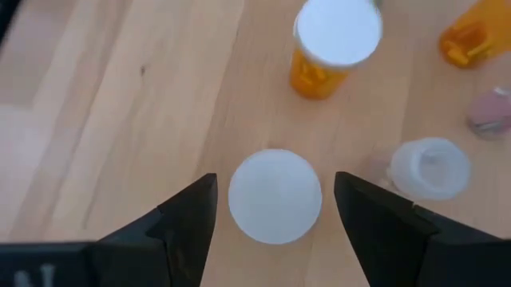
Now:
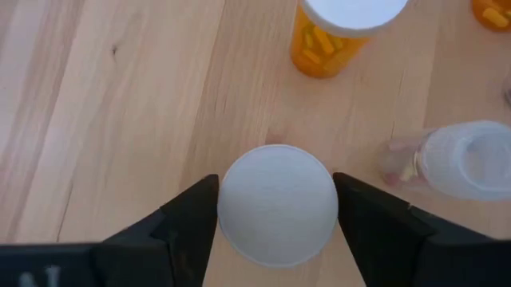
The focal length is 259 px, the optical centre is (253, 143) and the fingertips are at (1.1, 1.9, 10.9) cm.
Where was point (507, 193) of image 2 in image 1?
[453, 195]
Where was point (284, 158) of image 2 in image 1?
[281, 161]
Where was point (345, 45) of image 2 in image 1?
[333, 76]
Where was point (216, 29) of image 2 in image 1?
[229, 55]
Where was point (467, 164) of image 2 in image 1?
[424, 172]
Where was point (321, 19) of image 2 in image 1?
[313, 55]
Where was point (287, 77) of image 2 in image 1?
[286, 97]
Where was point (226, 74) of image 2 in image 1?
[235, 93]
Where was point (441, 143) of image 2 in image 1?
[404, 155]
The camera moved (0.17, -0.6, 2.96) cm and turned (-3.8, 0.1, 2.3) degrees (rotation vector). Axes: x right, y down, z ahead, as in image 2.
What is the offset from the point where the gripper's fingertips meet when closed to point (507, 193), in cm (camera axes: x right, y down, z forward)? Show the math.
Match in image 1: (453, 195)
Lens distortion: small
Corrected for the turn = (453, 195) rotated by (3.8, -0.1, -2.3) degrees = (452, 169)
Disparity in x = 452 - 507 = -55 px
Pixels from centre = 452 - 253 = 199 px
Depth = (focal length * move right - pixels from centre * move ahead) / disparity = (259 * 0.17 - 199 * 2.96) / (-55) = (44.03 - 589.04) / (-55) = -545.01 / (-55) = 9.9 cm
Right of the camera = (x - centre x) * depth / focal length = (507 - 253) * 9.9 / 259 = 9.7 cm
Down from the camera = (y - centre y) * depth / focal length = (193 - 143) * 9.9 / 259 = 1.9 cm
Offset = (right, down, depth) - fingertips = (9.7, 1.9, 9.9) - (1.1, 1.9, 10.9) = (8.6, 0.0, -1.0) cm
If I closed now, would that point be between the fingertips? no
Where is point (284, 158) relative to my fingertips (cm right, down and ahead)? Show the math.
Match in image 1: (281, 161)
Lens distortion: small
Corrected for the turn = (281, 161) rotated by (3.8, -0.1, -2.3) degrees = (281, 143)
Disparity in y = 143 - 158 = -15 px
Pixels from centre = 143 - 143 = 0 px
Depth = (focal length * move down - pixels from centre * move ahead) / disparity = (259 * (-0.6) - 0 * 2.96) / (-15) = (-155.4 - 0) / (-15) = -155.4 / (-15) = 10.4 cm
Right of the camera = (x - centre x) * depth / focal length = (284 - 253) * 10.4 / 259 = 1.2 cm
Down from the camera = (y - centre y) * depth / focal length = (158 - 143) * 10.4 / 259 = 0.6 cm
Offset = (right, down, depth) - fingertips = (1.2, 0.6, 10.4) - (1.1, 1.9, 10.9) = (0.1, -1.3, -0.5) cm
If I closed now, would that point be between the fingertips? maybe
